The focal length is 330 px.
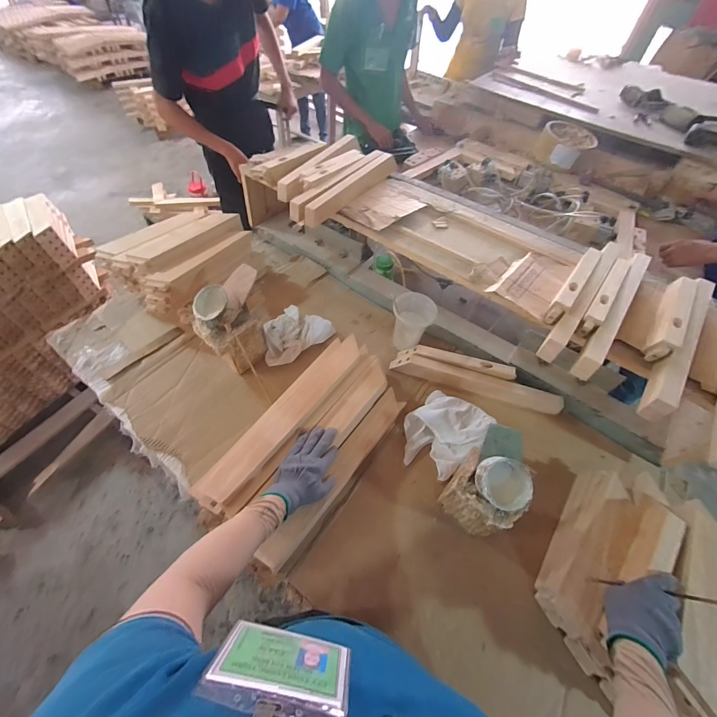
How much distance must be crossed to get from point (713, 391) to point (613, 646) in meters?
0.493

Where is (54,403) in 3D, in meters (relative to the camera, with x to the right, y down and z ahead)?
(-1.367, 0.203, 1.462)

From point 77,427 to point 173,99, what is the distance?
4.548 ft

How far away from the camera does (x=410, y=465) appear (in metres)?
0.745

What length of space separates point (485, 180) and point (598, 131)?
68.1cm

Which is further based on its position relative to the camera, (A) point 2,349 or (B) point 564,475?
(A) point 2,349

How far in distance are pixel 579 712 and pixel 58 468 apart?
1850mm

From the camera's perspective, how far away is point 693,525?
0.567 meters

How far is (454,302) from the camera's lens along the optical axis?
7.277ft

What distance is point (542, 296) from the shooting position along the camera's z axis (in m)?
0.717

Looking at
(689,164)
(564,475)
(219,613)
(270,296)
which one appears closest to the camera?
(564,475)

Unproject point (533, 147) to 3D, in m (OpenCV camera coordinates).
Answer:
(0.819, -0.989, 1.525)

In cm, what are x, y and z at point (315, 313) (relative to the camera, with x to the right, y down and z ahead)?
(-13.4, -14.2, 102.3)

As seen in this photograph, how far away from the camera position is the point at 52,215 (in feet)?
4.211

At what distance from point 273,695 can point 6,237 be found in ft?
5.252

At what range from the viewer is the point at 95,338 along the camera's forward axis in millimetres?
925

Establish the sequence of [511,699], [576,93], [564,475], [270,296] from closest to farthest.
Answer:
[511,699]
[564,475]
[270,296]
[576,93]

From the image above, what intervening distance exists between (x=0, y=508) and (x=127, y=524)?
476 millimetres

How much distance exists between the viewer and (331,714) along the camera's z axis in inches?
8.35

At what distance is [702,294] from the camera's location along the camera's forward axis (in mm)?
682

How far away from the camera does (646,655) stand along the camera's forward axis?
0.404 meters

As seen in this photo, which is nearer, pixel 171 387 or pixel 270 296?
pixel 171 387

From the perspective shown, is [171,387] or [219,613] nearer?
[171,387]
